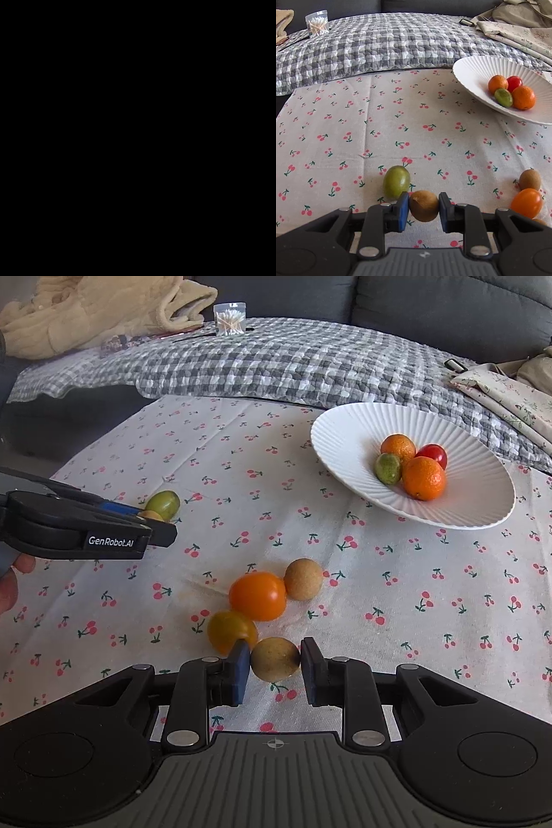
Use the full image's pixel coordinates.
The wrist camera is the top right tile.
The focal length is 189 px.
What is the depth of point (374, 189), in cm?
19.5
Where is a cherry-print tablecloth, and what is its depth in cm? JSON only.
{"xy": [401, 123], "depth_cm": 26.3}
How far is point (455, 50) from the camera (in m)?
0.370
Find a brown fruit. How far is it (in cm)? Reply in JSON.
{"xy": [423, 205], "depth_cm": 13.3}
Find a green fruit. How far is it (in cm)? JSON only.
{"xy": [396, 185], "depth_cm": 17.8}
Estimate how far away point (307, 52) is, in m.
0.335
